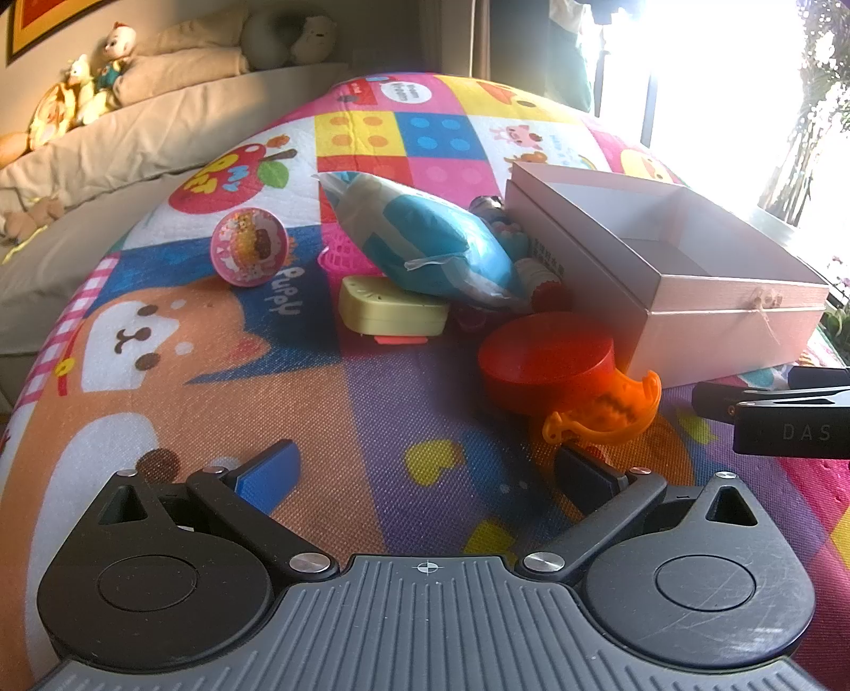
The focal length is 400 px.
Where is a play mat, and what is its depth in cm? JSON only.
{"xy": [213, 404], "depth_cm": 16.9}
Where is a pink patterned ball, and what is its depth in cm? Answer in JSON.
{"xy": [250, 247], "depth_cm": 24.5}
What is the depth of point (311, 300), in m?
0.24
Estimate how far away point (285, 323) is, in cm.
22.5
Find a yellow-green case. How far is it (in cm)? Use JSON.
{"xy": [391, 314], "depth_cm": 18.8}
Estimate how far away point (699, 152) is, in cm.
184.4
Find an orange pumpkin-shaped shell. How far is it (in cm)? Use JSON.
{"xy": [611, 415], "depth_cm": 14.8}
